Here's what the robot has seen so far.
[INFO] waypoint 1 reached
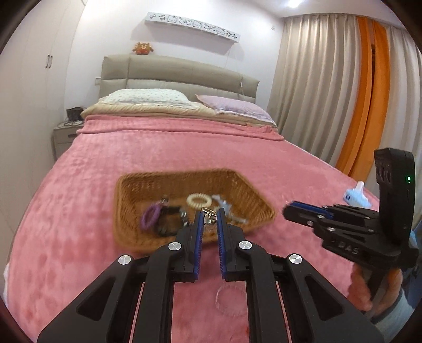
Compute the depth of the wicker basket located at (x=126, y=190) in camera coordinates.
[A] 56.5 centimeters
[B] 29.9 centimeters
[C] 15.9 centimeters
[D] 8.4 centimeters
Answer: B
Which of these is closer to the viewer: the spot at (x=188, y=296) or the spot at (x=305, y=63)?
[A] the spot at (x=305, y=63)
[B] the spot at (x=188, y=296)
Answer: B
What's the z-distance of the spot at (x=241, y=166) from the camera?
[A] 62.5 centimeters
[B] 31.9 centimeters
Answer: A
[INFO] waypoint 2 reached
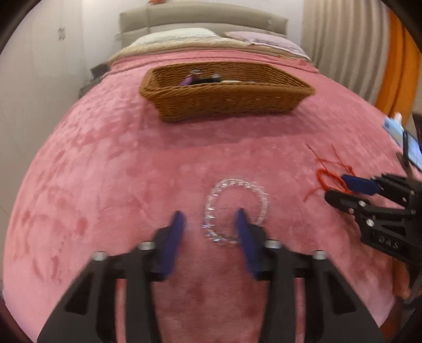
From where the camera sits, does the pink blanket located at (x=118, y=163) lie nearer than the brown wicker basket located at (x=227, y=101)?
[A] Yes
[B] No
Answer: A
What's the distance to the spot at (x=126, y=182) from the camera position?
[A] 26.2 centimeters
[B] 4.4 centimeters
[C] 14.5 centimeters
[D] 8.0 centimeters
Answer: C
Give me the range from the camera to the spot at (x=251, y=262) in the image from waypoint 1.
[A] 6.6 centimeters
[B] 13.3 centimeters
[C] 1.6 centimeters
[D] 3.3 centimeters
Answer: A
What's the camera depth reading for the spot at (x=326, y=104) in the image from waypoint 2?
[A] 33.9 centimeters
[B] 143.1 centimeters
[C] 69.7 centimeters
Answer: A
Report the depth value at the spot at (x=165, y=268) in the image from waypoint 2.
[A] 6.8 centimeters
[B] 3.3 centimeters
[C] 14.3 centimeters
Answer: A
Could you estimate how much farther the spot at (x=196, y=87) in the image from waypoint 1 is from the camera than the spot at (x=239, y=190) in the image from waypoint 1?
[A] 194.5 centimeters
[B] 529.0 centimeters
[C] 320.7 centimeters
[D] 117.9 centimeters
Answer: D
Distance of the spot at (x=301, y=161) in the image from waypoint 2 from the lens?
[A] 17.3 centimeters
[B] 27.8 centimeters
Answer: A
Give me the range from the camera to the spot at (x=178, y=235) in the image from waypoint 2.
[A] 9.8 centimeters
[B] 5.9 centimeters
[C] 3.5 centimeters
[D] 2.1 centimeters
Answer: A
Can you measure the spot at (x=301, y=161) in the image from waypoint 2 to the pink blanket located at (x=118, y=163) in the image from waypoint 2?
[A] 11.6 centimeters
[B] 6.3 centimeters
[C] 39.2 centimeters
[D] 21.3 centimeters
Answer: D
